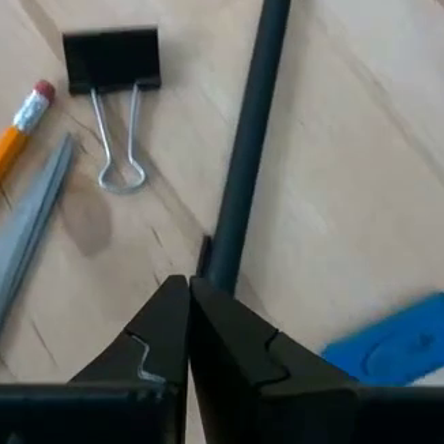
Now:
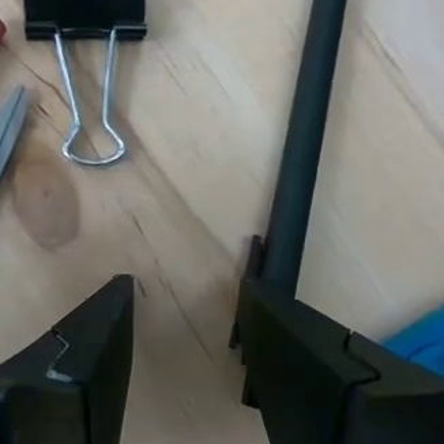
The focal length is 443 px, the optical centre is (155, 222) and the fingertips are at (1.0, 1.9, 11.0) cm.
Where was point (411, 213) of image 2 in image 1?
[393, 219]
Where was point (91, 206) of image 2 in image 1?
[120, 221]
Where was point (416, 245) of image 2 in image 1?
[396, 248]
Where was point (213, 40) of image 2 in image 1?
[217, 82]
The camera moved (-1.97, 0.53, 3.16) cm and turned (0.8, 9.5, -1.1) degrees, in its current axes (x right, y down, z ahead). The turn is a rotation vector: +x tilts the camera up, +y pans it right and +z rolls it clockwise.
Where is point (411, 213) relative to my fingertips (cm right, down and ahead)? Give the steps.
In image 1: (393, 219)
Lens distortion: small
With the camera's turn undone = (393, 219) rotated by (-0.8, -9.5, 1.1) degrees = (305, 229)
Disparity in x = 305 - 411 = -106 px
Pixels from centre = 305 - 155 = 150 px
Depth = (focal length * move right - pixels from centre * move ahead) / disparity = (443 * (-1.97) - 150 * 3.16) / (-106) = (-872.71 - 474) / (-106) = -1346.71 / (-106) = 12.7 cm
Right of the camera = (x - centre x) * depth / focal length = (411 - 155) * 12.7 / 443 = 7.3 cm
Down from the camera = (y - centre y) * depth / focal length = (213 - 222) * 12.7 / 443 = -0.3 cm
From the fingertips = (right, down, depth) - fingertips = (7.3, -0.3, 12.7) - (1.0, 1.9, 11.0) = (6.3, -2.2, 1.7) cm
Is that point where the fingertips would close? no
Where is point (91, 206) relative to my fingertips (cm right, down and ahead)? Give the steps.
In image 1: (120, 221)
Lens distortion: small
With the camera's turn undone = (120, 221) rotated by (-0.8, -9.5, 1.1) degrees = (44, 226)
Disparity in x = 44 - 91 = -47 px
Pixels from centre = 44 - 155 = -111 px
Depth = (focal length * move right - pixels from centre * move ahead) / disparity = (443 * (-1.97) - (-111) * 3.16) / (-47) = (-872.71 - (-350.76)) / (-47) = -521.95 / (-47) = 11.1 cm
Right of the camera = (x - centre x) * depth / focal length = (91 - 155) * 11.1 / 443 = -1.6 cm
Down from the camera = (y - centre y) * depth / focal length = (206 - 222) * 11.1 / 443 = -0.4 cm
From the fingertips = (right, down, depth) - fingertips = (-1.6, -0.4, 11.1) - (1.0, 1.9, 11.0) = (-2.6, -2.3, 0.1) cm
Is that point where the fingertips would close? no
